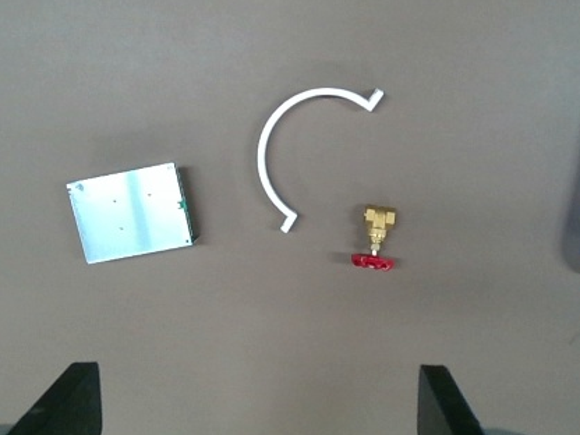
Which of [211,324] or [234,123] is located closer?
[234,123]

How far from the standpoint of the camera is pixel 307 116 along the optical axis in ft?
2.088

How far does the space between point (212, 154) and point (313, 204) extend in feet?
0.444

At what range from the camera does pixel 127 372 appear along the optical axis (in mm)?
709

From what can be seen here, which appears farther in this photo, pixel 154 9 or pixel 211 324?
pixel 211 324

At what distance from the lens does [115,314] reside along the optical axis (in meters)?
0.694

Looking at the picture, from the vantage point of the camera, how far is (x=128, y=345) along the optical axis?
70.1 cm

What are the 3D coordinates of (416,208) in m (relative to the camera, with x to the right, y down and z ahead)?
(0.153, -0.012, 0.654)

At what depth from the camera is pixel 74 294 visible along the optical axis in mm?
690

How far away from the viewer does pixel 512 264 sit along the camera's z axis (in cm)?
66.3

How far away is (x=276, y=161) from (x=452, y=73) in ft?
0.756

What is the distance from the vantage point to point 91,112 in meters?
0.645

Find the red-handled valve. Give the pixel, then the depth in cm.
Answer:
[374,240], 63.4 cm

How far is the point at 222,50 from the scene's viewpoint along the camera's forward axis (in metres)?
0.625

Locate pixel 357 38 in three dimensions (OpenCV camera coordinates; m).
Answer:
(0.078, -0.208, 0.617)

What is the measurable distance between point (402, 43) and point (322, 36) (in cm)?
9.3

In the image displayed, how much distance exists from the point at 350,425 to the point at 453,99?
43.2 cm
